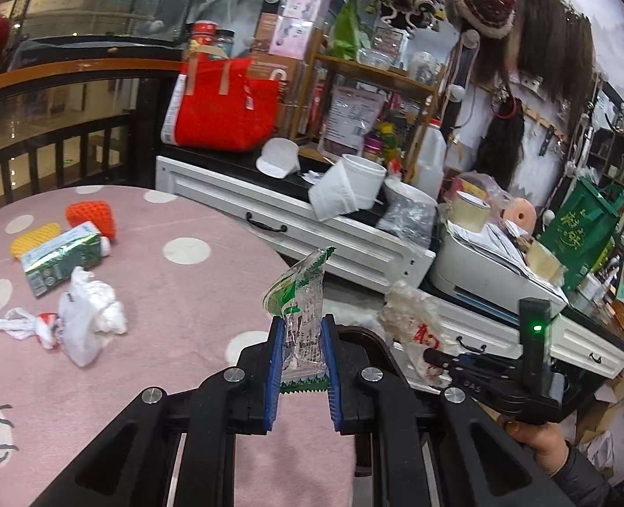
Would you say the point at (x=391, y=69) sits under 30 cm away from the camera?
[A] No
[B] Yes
A
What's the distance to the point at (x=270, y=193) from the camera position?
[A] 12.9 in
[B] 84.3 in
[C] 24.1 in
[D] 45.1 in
C
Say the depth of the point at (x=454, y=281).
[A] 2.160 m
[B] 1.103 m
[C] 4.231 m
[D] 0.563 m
D
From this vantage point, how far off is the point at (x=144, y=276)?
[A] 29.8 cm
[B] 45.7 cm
A
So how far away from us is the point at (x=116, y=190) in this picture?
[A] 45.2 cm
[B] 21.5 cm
A
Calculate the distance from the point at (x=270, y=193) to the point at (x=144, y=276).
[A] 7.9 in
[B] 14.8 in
B
